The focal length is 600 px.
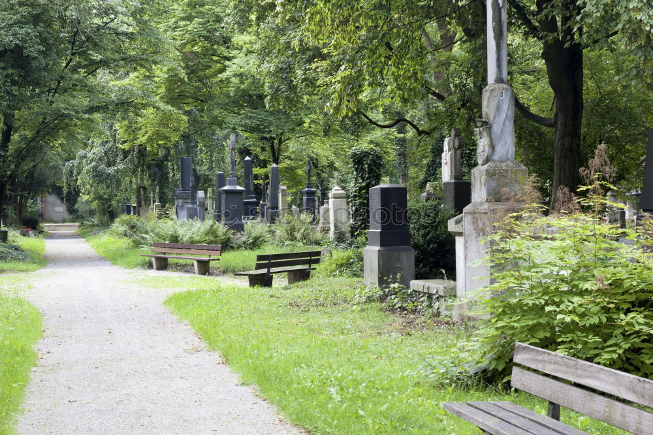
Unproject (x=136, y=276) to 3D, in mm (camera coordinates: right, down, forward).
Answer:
(-4756, 1482, 15086)

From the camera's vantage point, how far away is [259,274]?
12.0 m

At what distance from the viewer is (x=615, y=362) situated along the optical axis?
12.9 ft

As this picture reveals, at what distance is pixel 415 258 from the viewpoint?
11938 millimetres

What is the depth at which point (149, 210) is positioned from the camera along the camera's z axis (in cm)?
3578

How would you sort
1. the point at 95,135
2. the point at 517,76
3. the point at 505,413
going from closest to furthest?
the point at 505,413 < the point at 517,76 < the point at 95,135

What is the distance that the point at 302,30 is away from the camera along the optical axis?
12359 mm

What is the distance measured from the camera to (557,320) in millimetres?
4125

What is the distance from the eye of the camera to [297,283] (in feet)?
40.5

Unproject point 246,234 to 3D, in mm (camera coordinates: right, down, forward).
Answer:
(-2546, 551, 19156)

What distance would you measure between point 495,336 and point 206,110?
26.8m

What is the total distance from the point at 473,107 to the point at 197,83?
19.1 metres

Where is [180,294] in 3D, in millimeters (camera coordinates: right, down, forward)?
(-2679, 1409, 11047)

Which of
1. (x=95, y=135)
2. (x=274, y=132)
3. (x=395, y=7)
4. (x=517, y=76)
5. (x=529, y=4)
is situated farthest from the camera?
(x=274, y=132)

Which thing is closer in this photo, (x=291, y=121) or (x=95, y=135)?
(x=95, y=135)

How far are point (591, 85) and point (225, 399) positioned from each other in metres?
13.0

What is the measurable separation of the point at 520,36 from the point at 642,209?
36.4 ft

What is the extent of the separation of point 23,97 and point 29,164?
470cm

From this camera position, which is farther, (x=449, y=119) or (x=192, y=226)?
(x=192, y=226)

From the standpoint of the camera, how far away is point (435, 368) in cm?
510

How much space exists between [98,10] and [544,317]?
1649 cm

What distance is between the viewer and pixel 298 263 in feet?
41.8

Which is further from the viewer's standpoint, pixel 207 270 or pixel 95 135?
pixel 95 135
